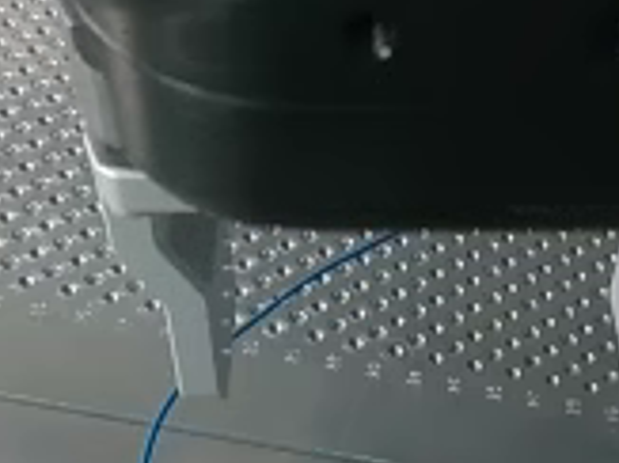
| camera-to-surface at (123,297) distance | 55.1 centimetres. |
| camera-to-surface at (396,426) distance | 52.4 centimetres. |
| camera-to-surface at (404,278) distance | 59.8 centimetres. |
